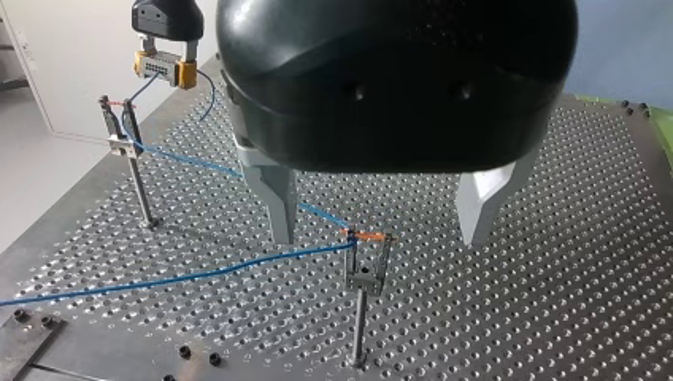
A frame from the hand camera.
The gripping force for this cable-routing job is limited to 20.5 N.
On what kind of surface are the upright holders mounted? The holders are mounted on a metal tabletop covered with a regular grid of holes.
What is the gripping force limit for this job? 20.5 N
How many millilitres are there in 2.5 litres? There are 2500 millilitres in 2.5 litres.
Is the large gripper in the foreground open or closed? The gripper in the foreground is open, with a clear gap between its two fingers.
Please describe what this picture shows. The picture shows an open robotic gripper in the foreground above a perforated metal table, where a blue cable runs between two upright forked holders, while a second gripper in the background holds a grey and yellow-orange connector.
Estimate the distance from the camera to the tabletop @ (556,302). ~20.5 inches
